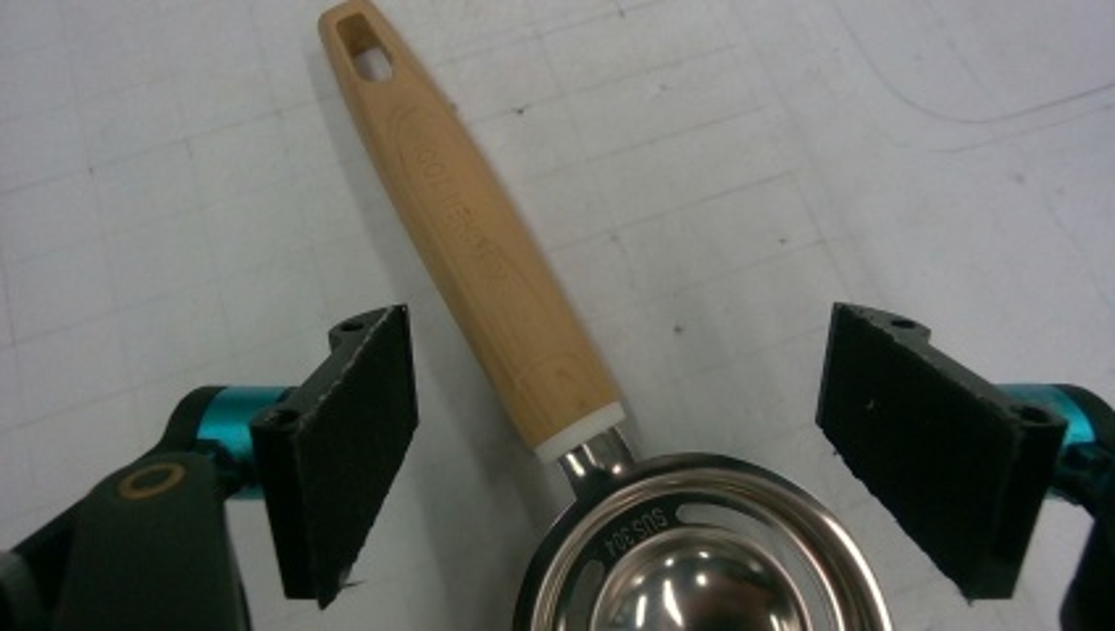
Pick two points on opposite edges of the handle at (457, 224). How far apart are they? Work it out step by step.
Real span ≈ 2.2 cm
Edges: (416, 249), (505, 198)
Span in the image = √((505 - 416)² + (249 - 198)²) = 103 px
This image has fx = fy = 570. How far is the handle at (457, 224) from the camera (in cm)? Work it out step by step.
Distance = focal length × real span / span in the image = 570 × 2.2 / 103 = 12.2 cm
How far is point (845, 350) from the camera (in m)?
0.093
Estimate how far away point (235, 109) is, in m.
0.146
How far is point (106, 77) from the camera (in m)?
0.148
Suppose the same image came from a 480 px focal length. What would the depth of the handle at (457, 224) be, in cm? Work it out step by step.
Distance = focal length × real span / span in the image = 480 × 2.2 / 103 = 10.3 cm
